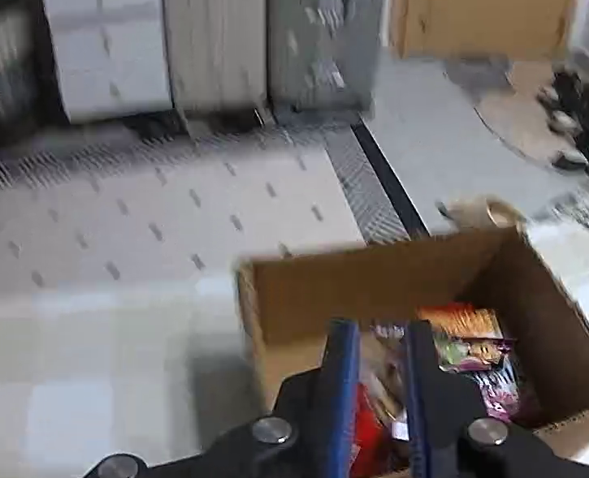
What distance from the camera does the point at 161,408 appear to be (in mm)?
456

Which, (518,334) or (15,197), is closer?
(518,334)

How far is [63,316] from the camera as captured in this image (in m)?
0.54

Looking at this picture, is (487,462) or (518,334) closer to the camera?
(487,462)

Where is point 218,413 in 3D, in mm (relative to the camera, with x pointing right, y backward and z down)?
(-75, -452, 162)

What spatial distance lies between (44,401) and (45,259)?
41.62 inches

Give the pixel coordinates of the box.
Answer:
[567, 336]

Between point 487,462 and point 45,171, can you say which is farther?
point 45,171

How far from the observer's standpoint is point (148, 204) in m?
1.57

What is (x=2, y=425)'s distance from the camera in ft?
1.42

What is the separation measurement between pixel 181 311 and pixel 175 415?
0.423 feet

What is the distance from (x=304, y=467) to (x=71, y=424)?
45.0cm

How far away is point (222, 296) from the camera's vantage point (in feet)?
1.84

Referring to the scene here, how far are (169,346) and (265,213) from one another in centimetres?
105.1

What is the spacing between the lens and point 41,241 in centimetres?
144.6

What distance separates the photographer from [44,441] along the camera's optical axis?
424mm

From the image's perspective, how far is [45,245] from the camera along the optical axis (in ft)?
4.69

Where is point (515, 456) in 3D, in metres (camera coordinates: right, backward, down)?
(0.034, -0.071, 0.036)
